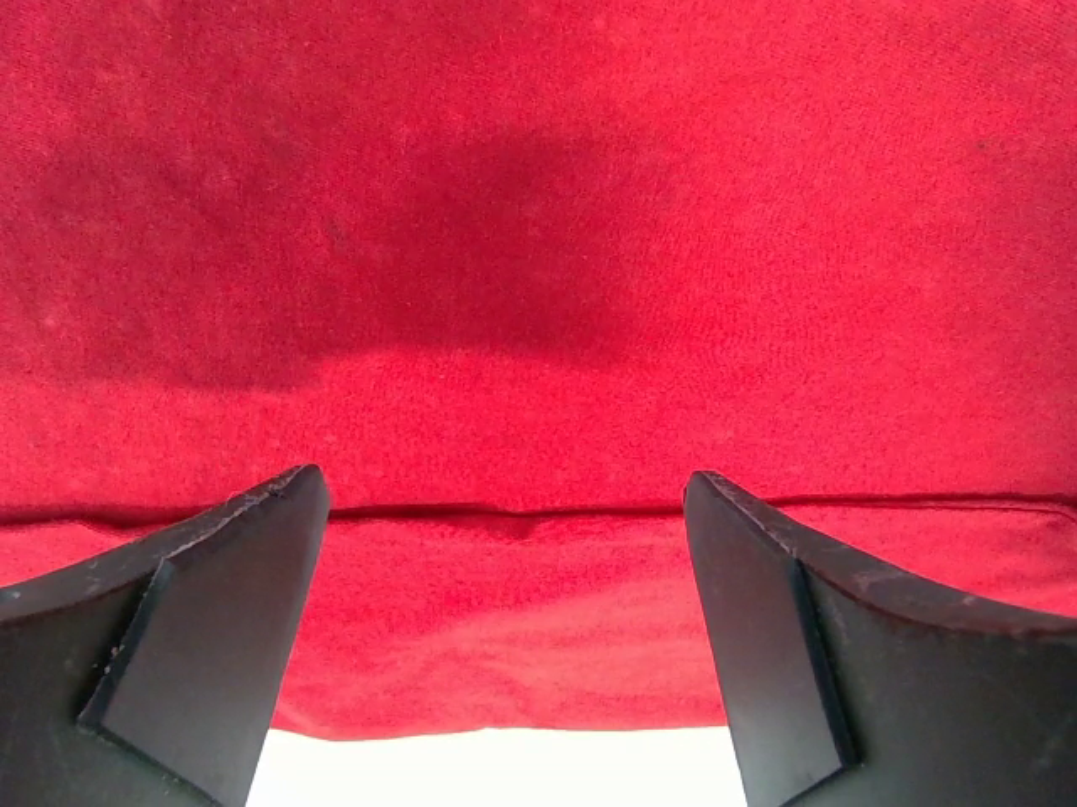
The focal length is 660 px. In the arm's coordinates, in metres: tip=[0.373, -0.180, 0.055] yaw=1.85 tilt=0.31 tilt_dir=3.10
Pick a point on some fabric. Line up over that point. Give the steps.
Fabric: pixel (535, 259)
Spot straight below the gripper: (493, 396)
Offset right in the picture ≈ 0.011 m
Offset up in the picture ≈ 0.038 m
Picture right, in the arm's axes = (cos(yaw), sin(yaw)) = (cos(1.85), sin(1.85)) = (-0.276, 0.961)
Picture up, in the arm's axes = (-sin(yaw), cos(yaw)) = (-0.961, -0.276)
Move = offset right · picture right + offset up · picture up = 0.011 · (-0.276, 0.961) + 0.038 · (-0.961, -0.276) = (-0.040, 0.000) m
Target = tip + move = (0.373, -0.180) + (-0.040, 0.000) = (0.333, -0.180) m
Length of the move = √((-0.040)² + 0.000²) = 0.040 m
Lined up to begin with (within 0.02 m)? 0.040 ≥ 0.02, so no
